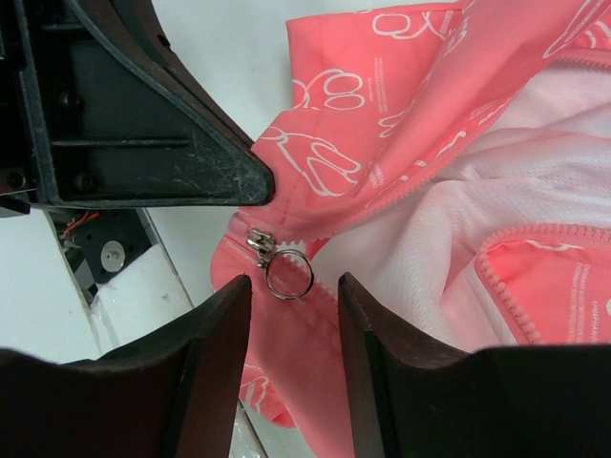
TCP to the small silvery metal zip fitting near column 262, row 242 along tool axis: 0.4 in
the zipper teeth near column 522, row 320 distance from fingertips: 3.7 in
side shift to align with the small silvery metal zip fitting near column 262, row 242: Left by 0.5 in
